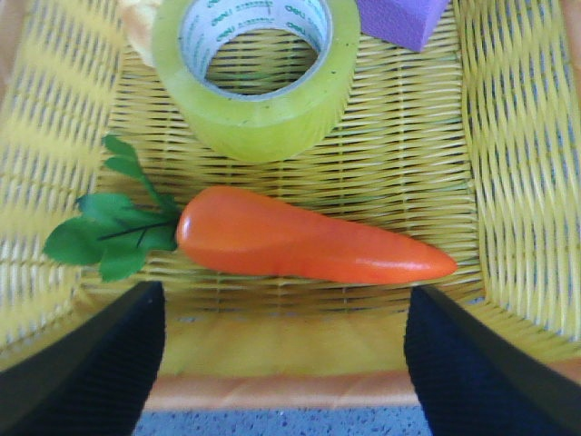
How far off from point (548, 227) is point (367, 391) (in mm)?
113

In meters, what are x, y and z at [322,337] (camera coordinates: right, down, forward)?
(0.016, 0.060, 0.206)

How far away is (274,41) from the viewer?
283 millimetres

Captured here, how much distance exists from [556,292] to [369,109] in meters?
0.14

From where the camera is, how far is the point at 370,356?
18.5cm

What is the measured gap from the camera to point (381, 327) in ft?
0.70

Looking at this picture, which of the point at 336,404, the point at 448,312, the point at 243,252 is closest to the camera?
the point at 448,312

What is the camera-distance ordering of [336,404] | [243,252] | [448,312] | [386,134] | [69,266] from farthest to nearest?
[386,134]
[69,266]
[243,252]
[336,404]
[448,312]

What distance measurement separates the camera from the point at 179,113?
0.901 feet

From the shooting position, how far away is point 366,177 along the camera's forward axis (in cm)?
25.6

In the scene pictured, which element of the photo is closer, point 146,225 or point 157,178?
point 146,225

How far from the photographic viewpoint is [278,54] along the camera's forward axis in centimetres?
28.1

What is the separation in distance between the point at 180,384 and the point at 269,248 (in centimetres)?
7.3

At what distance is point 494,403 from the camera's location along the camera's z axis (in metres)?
0.08

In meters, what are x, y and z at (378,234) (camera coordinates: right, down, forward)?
(0.045, 0.014, 0.223)

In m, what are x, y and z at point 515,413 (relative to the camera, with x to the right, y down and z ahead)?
(0.036, 0.033, 0.072)

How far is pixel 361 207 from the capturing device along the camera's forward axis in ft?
0.83

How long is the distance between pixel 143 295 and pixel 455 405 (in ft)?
0.24

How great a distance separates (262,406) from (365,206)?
0.411 feet

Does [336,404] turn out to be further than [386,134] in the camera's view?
No

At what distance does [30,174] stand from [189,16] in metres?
0.12

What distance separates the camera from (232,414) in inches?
9.22

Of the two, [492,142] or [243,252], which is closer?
[243,252]
